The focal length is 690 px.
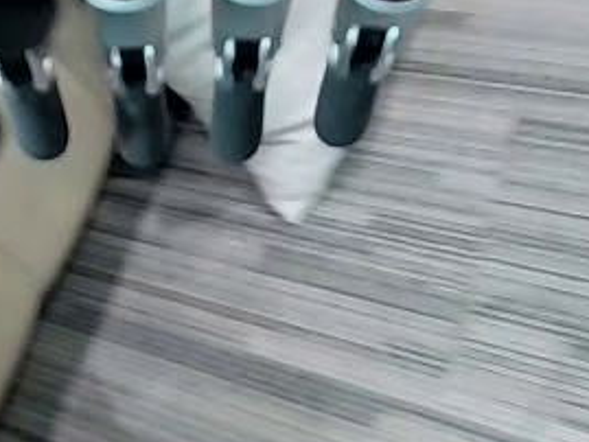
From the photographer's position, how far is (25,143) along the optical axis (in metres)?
0.159

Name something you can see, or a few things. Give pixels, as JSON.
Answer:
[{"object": "white cushion", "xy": [274, 156]}]

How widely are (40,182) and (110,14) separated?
1.805 feet

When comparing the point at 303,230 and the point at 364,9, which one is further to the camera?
the point at 303,230

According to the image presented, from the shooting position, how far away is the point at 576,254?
26.01 inches

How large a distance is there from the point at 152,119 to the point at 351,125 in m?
0.051

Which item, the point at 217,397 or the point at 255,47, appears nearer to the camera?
the point at 255,47

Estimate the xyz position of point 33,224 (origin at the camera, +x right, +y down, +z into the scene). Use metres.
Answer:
(-0.259, 0.003, 0.659)

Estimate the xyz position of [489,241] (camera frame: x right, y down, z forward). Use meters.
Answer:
(0.179, 0.021, 0.678)

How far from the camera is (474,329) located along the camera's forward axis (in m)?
0.642

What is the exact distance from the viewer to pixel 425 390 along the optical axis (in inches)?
24.51

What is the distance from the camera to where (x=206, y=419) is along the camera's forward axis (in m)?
0.635

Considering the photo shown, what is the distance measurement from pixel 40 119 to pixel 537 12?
73.2 centimetres

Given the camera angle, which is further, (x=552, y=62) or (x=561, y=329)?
(x=552, y=62)

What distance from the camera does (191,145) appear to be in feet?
2.557

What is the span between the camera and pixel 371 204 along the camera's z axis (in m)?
0.713

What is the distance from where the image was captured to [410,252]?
68.4 cm
